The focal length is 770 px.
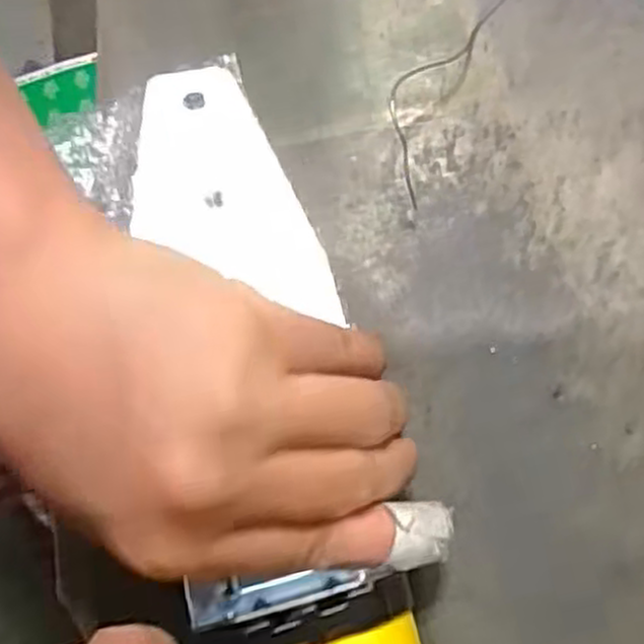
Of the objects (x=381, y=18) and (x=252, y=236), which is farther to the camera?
(x=381, y=18)

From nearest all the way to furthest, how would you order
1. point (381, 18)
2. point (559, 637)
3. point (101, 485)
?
1. point (101, 485)
2. point (559, 637)
3. point (381, 18)

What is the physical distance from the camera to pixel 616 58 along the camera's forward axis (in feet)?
0.942

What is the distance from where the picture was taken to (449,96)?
28.8 centimetres

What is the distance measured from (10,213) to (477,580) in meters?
0.174

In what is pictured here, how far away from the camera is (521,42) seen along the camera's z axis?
0.294m

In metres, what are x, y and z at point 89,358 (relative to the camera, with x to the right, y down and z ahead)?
(-0.051, 0.008, 0.184)

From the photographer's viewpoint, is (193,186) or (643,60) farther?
(643,60)

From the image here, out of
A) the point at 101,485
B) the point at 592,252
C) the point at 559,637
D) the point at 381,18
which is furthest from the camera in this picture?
the point at 381,18

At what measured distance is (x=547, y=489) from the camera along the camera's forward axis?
25.3 centimetres

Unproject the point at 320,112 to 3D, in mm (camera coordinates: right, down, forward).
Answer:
(1, -80, 293)

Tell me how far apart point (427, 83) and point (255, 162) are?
7.4cm

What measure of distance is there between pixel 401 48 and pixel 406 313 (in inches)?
4.16

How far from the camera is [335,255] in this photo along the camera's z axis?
0.277 m

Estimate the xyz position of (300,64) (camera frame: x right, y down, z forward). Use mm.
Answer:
(-7, -100, 296)

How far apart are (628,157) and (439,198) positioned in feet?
0.243

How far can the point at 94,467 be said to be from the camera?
0.185 m

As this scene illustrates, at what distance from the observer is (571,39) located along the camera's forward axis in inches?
11.49

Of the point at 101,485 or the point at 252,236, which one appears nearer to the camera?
the point at 101,485

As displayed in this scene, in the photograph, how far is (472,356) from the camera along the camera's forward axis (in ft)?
0.863

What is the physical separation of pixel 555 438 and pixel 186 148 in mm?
157

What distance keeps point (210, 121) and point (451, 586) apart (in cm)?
17.5

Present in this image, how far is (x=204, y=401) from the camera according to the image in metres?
0.182
